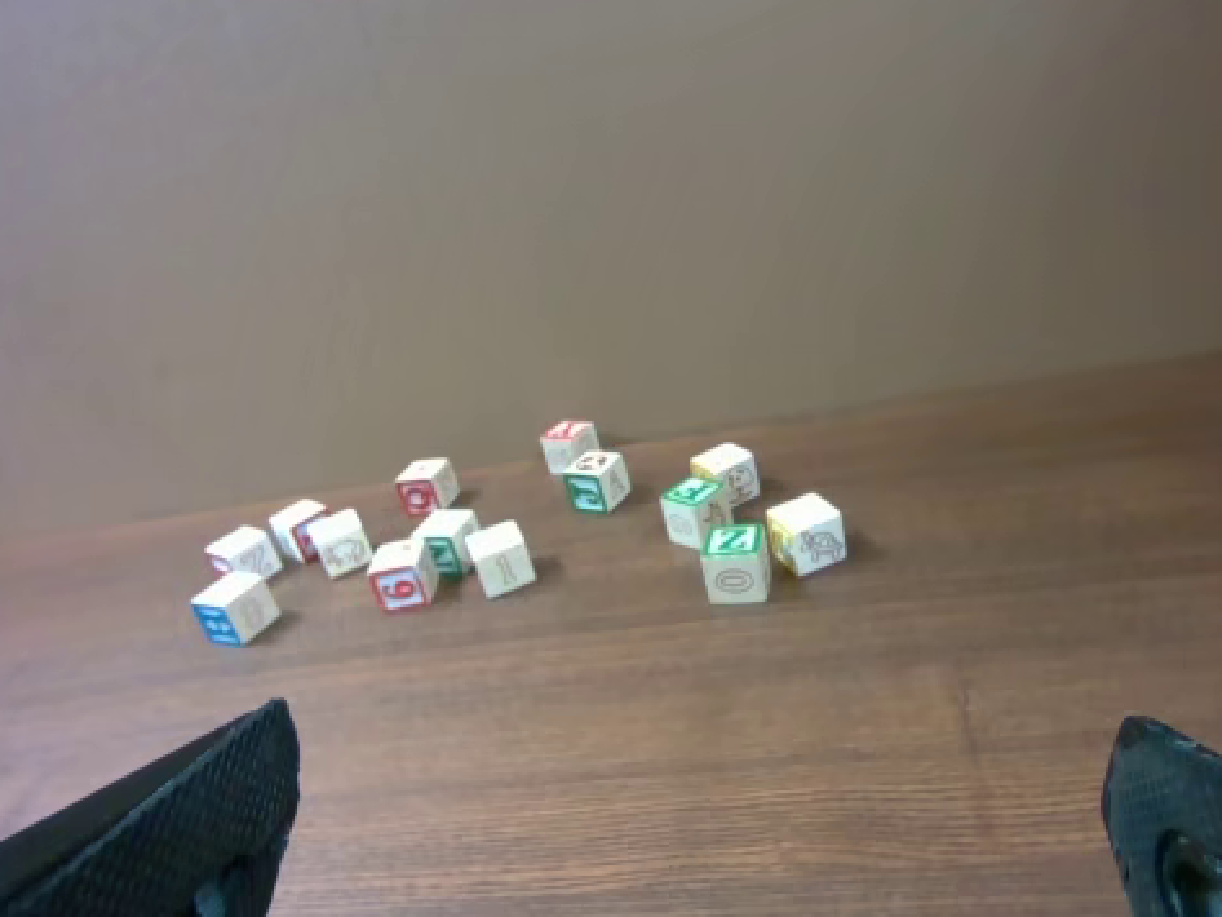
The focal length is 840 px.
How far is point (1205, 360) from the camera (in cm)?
58.2
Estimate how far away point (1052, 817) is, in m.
0.288
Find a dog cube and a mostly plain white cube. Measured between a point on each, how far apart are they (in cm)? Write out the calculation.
Dog cube: at (236, 610), depth ≈ 48.3 cm
Mostly plain white cube: at (499, 554), depth ≈ 47.7 cm
Offset in the image plane ≈ 15.9 cm
Depth offset = 48.3 − 47.7 = 0.6 cm
Distance = √(offset in the image plane² + depth offset²) = √(15.9² + 0.6²) = 15.9 cm
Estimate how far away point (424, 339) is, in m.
0.619
